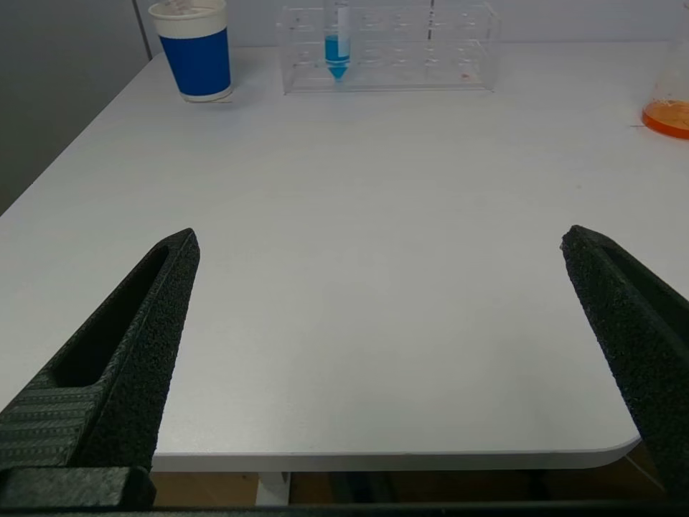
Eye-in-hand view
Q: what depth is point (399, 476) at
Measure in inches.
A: That's 9.3 in.
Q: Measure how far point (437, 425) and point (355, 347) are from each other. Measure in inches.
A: That's roughly 2.5 in.
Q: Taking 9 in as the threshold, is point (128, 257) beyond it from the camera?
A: yes
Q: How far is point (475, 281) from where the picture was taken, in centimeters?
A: Around 29.9 cm.
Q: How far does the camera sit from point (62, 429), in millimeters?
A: It's 68 mm away.
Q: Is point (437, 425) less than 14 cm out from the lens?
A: no
